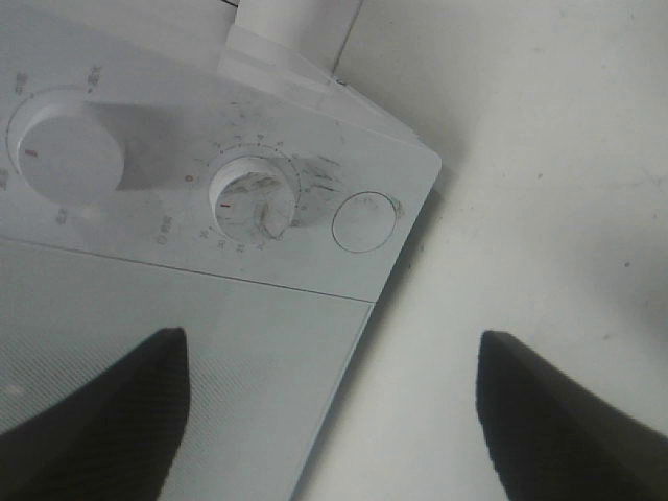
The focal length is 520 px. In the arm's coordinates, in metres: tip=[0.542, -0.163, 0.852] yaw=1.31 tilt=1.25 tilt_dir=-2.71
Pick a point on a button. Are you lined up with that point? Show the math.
Button: pixel (362, 221)
Where the gripper would land if lowered vertically: (646, 401)
Error right in the image ≈ -0.098 m
Error up in the image ≈ 0.098 m
Image right, in the arm's axes = (cos(yaw), sin(yaw)) = (cos(1.31), sin(1.31)) = (0.258, 0.966)
Image up, in the arm's axes = (-sin(yaw), cos(yaw)) = (-0.966, 0.258)
Move = error right × image right + error up × image up = -0.098 × (0.258, 0.966) + 0.098 × (-0.966, 0.258) = (-0.120, -0.069) m
Target = tip + move = (0.542, -0.163) + (-0.120, -0.069) = (0.422, -0.232) m
Length of the move = √((-0.120)² + (-0.069)²) = 0.138 m
Lined up (within 0.02 m)? 0.138 ≥ 0.02, so no
